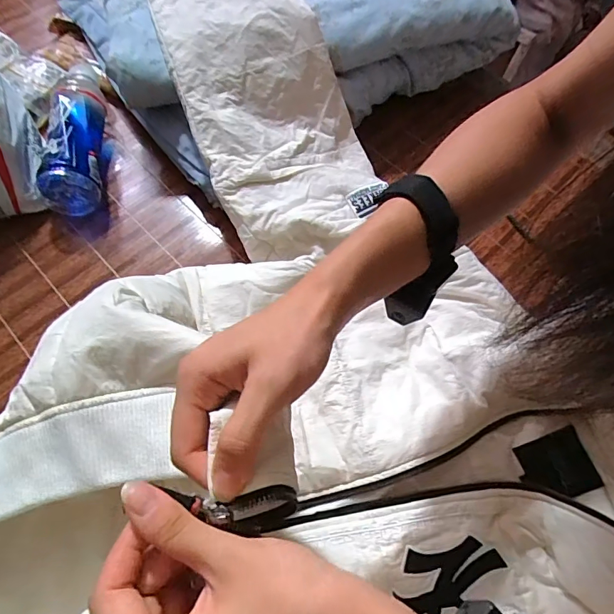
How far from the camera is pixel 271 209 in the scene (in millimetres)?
485

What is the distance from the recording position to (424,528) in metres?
0.408

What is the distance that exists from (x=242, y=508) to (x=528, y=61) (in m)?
0.990

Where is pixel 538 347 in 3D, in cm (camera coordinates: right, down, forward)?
(22.5, 3.9, 44.3)

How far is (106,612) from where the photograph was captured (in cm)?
19.0

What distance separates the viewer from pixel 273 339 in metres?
0.242

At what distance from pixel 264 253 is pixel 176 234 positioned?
0.126 m

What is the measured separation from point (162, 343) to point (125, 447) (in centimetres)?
8.0

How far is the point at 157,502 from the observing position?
21.3 cm

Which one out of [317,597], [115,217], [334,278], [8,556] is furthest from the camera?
[115,217]

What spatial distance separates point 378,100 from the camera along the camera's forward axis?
58.5 centimetres

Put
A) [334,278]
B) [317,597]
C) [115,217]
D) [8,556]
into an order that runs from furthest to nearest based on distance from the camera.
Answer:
[115,217] > [8,556] > [334,278] > [317,597]

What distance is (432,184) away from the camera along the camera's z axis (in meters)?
0.298

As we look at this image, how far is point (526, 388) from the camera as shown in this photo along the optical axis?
44.4 centimetres

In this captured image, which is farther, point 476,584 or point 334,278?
point 476,584

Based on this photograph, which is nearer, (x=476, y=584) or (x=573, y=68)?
(x=573, y=68)

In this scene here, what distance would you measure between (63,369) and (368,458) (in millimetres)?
269

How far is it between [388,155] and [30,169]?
44.2 centimetres

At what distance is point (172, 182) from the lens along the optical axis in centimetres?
57.1

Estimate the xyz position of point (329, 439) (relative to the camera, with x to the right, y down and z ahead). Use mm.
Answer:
(21, 126, 433)

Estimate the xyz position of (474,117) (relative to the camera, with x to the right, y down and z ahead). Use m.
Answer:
(0.124, -0.141, 0.335)

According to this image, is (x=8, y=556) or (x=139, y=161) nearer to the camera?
(x=8, y=556)

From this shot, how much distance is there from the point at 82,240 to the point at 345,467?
1.313 feet
